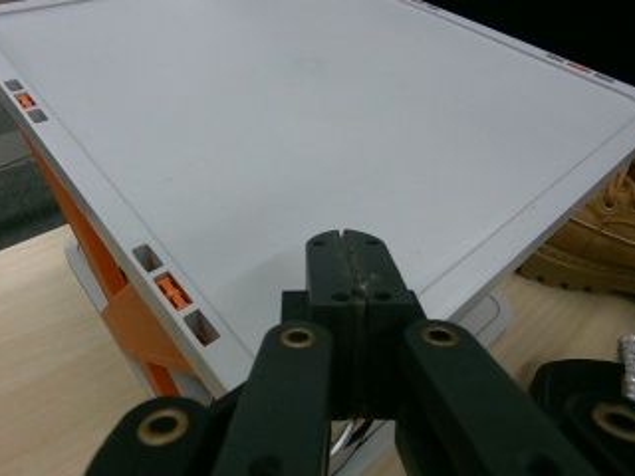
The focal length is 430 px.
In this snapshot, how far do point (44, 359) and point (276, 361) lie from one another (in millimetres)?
266

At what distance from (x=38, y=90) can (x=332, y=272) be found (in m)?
0.154

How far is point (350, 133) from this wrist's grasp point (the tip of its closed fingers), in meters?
0.074

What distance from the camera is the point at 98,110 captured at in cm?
16.1

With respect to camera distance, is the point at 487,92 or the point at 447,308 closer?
the point at 447,308

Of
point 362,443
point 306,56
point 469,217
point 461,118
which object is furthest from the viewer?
point 362,443

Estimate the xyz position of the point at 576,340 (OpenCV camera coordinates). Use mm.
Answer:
(194, 77, 325)

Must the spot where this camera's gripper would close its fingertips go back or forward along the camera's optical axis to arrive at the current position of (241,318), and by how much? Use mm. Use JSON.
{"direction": "back", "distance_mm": 23}

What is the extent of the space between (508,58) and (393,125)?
103 mm

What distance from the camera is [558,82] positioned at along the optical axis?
216mm

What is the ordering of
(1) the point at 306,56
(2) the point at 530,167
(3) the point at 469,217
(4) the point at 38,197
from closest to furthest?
(3) the point at 469,217, (2) the point at 530,167, (1) the point at 306,56, (4) the point at 38,197

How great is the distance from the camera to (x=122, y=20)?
218 millimetres

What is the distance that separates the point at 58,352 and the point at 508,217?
0.273m

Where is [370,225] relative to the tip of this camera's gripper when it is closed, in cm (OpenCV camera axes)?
(0.9, -1.1, 1.3)

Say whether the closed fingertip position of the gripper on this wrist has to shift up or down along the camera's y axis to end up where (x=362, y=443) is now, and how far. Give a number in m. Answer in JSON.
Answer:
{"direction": "down", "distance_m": 0.109}

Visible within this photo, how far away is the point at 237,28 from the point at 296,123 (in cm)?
9.1

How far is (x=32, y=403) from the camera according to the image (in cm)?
24.5

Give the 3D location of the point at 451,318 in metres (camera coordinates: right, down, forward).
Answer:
(0.029, 0.018, 0.095)

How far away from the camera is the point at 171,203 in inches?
5.17

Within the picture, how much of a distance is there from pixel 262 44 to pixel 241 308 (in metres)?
0.166

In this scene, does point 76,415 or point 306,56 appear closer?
point 306,56

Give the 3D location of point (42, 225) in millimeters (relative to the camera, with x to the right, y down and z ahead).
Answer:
(-763, -36, 1170)

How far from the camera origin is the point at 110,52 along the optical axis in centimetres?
19.4

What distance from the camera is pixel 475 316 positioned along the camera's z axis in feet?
1.036

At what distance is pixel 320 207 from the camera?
0.138 m

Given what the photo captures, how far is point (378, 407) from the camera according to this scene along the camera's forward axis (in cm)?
8.1

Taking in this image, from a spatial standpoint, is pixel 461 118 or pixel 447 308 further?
pixel 461 118
